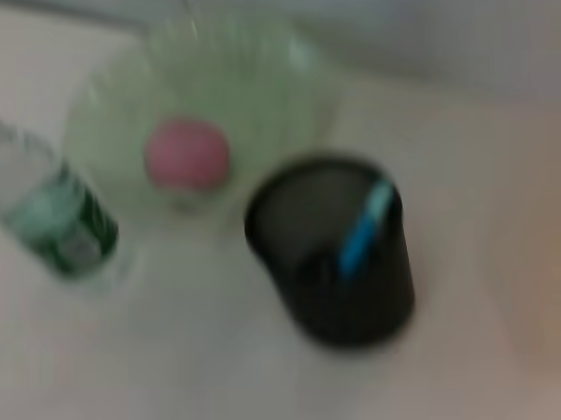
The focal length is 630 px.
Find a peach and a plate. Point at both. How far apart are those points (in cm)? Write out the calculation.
Peach: pixel (187, 154), depth ≈ 45.8 cm
Plate: pixel (289, 76), depth ≈ 50.7 cm
Difference in the image plane ≈ 10.1 cm
Depth difference = 50.7 - 45.8 = 4.9 cm
Total distance = √(difference in the image plane² + depth difference²) = √(10.1² + 4.9²) = 11.2 cm
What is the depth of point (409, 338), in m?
0.376
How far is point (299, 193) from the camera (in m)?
0.363
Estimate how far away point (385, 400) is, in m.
0.357
